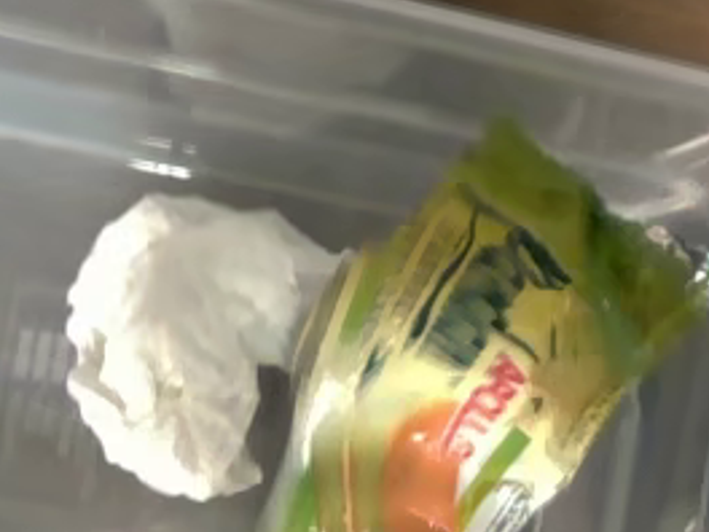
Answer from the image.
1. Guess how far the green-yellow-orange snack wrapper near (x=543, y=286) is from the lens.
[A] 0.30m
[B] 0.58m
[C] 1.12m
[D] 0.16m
[D]
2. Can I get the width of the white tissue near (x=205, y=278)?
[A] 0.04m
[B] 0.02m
[A]
